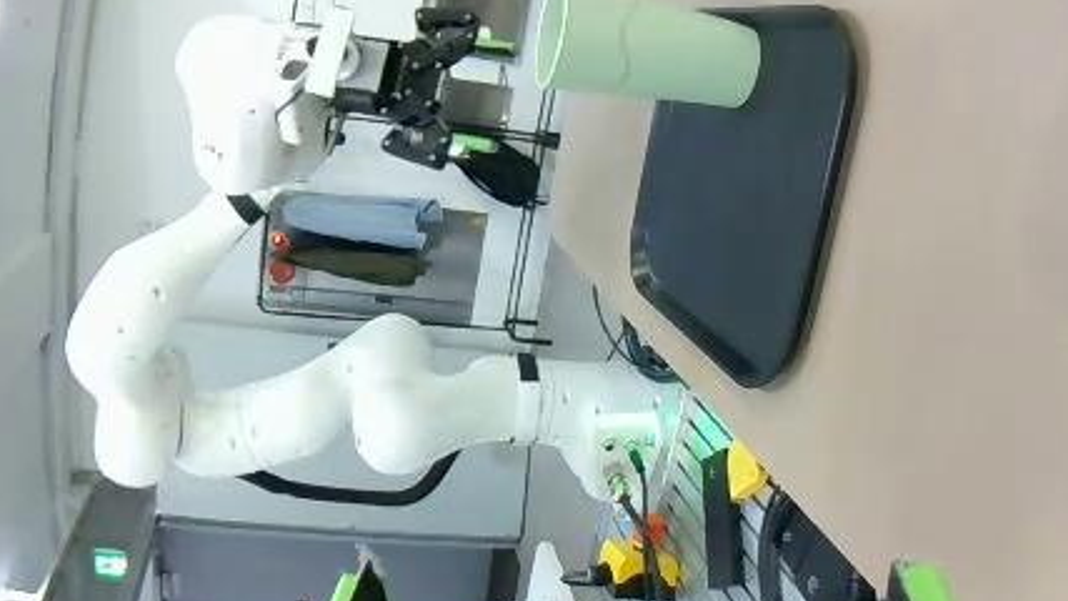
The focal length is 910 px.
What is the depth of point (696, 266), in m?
0.752
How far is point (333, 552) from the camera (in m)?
5.000
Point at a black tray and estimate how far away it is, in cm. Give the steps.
Location: (741, 181)
Edge pixels: (705, 353), (774, 9)
Apparent span = sqrt((774 - 705)^2 + (353 - 9)^2) = 351 px
Actual span ≈ 26.4 cm
Distance from the camera = focal length * actual span / apparent span = 910 * 26.4 / 351 = 68.4 cm
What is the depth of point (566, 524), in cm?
422.9
